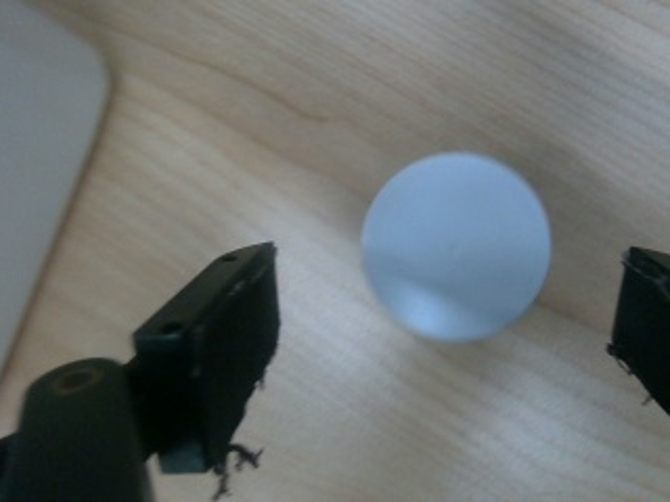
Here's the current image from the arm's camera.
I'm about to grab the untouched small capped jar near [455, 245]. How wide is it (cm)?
4.0 cm
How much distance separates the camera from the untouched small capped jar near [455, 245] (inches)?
3.8 in
